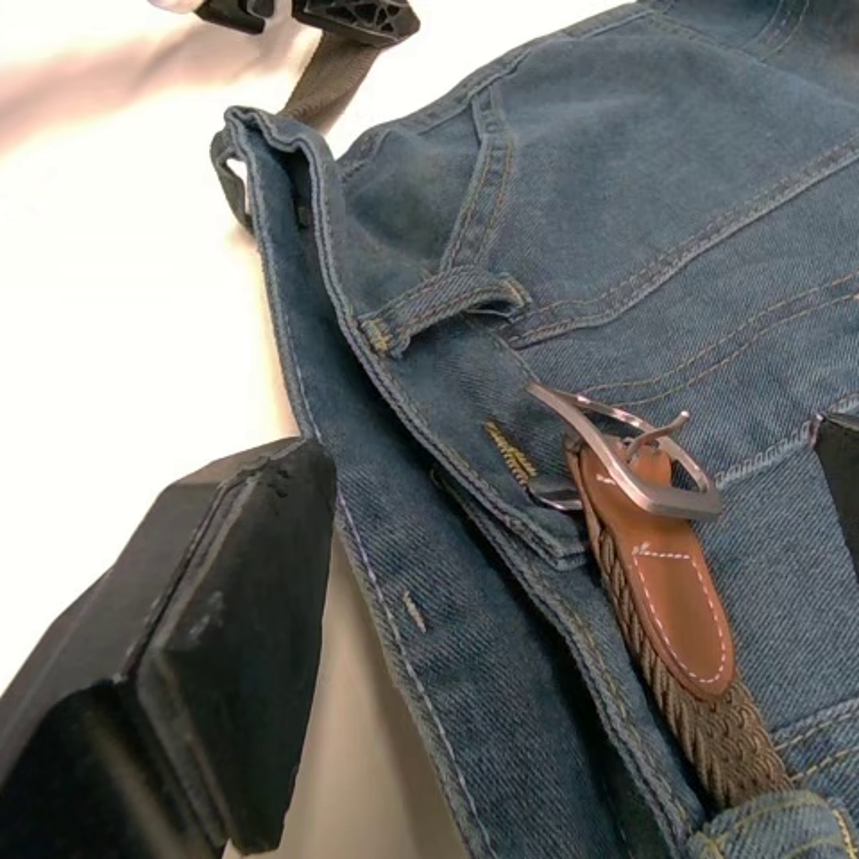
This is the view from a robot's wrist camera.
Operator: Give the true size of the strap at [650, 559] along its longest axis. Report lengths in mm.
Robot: 60 millimetres
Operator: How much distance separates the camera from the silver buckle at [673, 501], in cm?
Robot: 14.4 centimetres
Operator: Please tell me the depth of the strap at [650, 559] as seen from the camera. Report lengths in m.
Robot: 0.138 metres
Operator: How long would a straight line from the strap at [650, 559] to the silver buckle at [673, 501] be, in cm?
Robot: 1.3 centimetres
